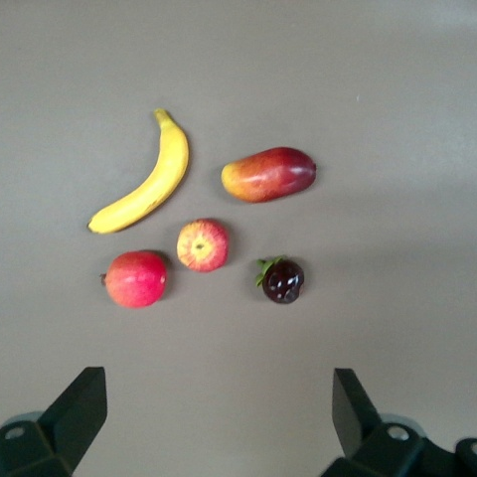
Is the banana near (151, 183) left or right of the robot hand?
From what I can see, left.
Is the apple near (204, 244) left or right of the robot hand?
From what I can see, left.
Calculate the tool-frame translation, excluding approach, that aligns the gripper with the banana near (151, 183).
The gripper should go 112 mm to the left and 110 mm up.
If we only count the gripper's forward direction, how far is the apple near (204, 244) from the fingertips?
About 330 mm, forward only.
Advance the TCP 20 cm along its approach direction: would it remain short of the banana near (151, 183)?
Yep.
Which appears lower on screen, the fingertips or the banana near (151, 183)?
In the photo, the fingertips appear lower than the banana near (151, 183).
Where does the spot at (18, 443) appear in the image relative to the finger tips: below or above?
The spot at (18, 443) appears below the finger tips in the image.
